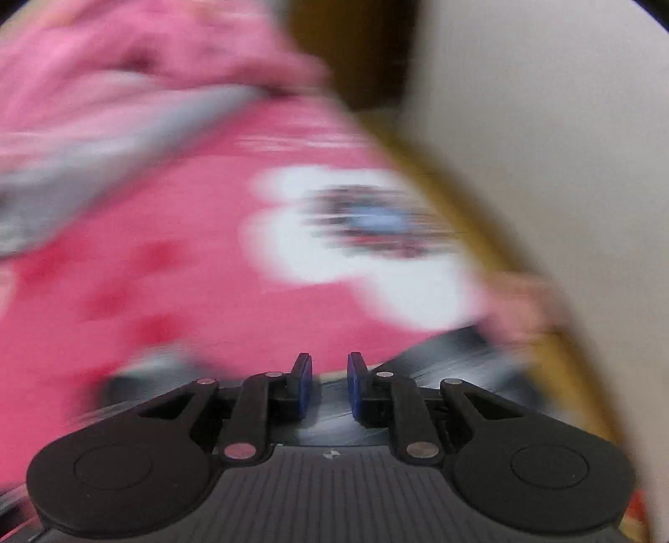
Compute the depth of the point at column 384, row 101 in camera coordinates.
a: 172.8 inches b: 82.2 inches c: 119.2 inches d: 250.7 inches
b: 82.2 inches

So how far is the point at column 479, row 241 from the point at column 185, row 195?
a: 42.4 inches b: 23.0 inches
a: 42.4 inches

What's the z-distance of the point at column 185, row 195 from the camera?
a: 19.6 inches b: 54.9 inches c: 32.8 inches d: 11.8 inches
d: 11.8 inches

Let me know whether the point at column 248, row 329 is farther from the camera than 5 inches.
a: Yes b: No
a: Yes

What's the depth to the point at column 479, row 241?
a: 17.5 inches b: 11.1 inches c: 27.5 inches d: 43.4 inches
d: 43.4 inches

What's the 3D distance the point at column 276, row 386 to the point at column 384, row 101?
a: 98.6 inches b: 194.6 inches
a: 98.6 inches

What's the distance to the point at column 320, row 343 from the camera position?
a: 35.1 inches b: 7.3 inches c: 20.8 inches d: 12.3 inches
b: 7.3 inches

what depth is the point at column 276, row 386 at
a: 2.1 inches b: 3.8 inches
b: 3.8 inches

